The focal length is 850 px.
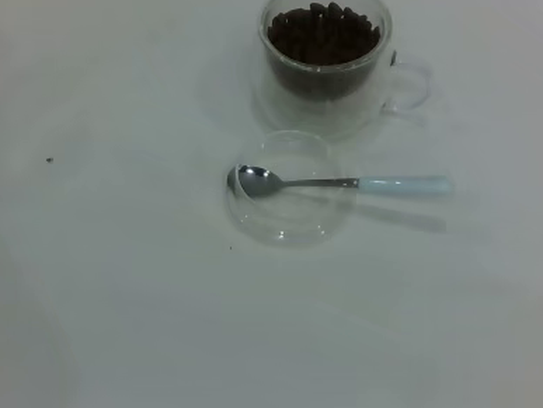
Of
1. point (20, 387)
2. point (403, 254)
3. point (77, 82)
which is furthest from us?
point (77, 82)

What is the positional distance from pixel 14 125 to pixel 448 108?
303mm

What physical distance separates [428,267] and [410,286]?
0.019 meters

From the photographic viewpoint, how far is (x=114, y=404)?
1.580ft

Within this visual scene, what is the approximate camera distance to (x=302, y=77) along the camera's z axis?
0.561 meters

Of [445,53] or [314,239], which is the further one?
[445,53]

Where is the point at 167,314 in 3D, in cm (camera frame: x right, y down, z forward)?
(-6.3, 6.8, 51.5)

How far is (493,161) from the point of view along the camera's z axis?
23.21 inches

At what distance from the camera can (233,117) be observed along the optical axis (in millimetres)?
604

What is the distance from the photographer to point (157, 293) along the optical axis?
1.719 feet

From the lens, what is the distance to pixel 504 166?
1.930 ft

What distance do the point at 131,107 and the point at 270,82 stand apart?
0.099m

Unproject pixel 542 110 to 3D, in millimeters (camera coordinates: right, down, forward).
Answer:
(187, -64, 617)

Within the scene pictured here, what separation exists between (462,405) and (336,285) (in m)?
0.103

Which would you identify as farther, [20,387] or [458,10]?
[458,10]

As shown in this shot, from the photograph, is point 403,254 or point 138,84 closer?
point 403,254

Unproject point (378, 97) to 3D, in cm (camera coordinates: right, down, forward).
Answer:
(7.5, -7.5, 61.9)

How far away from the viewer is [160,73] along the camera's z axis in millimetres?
624

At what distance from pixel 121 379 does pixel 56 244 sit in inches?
4.11

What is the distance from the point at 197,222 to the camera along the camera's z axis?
55.4cm

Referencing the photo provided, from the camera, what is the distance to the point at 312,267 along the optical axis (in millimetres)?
539

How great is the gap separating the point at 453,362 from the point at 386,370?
0.040m

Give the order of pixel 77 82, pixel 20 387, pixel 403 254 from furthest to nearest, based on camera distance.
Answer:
1. pixel 77 82
2. pixel 403 254
3. pixel 20 387
